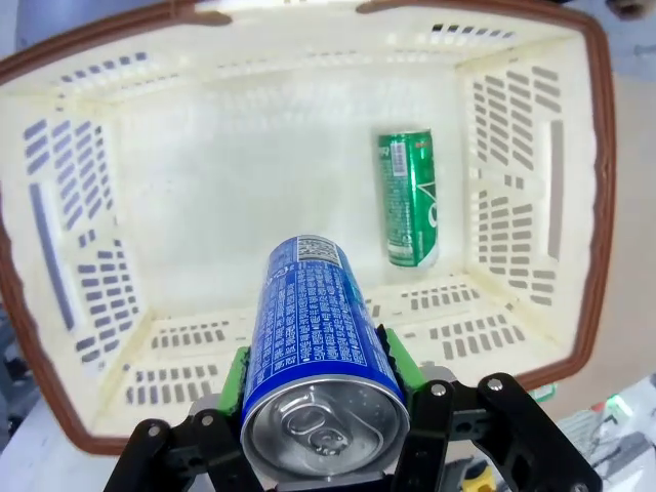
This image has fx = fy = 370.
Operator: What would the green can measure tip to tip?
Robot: 4.9 inches.
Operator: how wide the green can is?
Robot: 1.9 inches.
